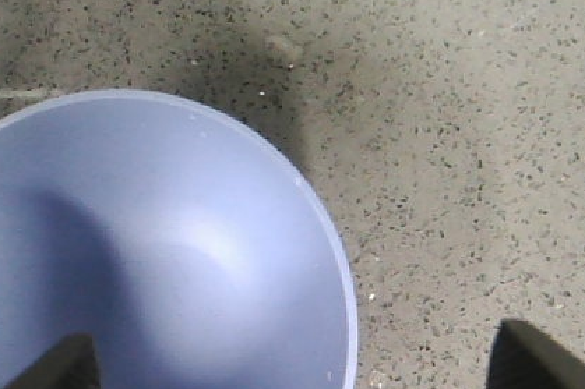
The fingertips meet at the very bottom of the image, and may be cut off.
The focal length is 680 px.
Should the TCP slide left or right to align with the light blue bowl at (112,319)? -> Going by the photo, left.
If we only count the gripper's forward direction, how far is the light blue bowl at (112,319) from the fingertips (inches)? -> Still 5.3 in.
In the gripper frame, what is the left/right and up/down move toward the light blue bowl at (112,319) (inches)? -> You'd move 2.8 in left and 2.7 in down.
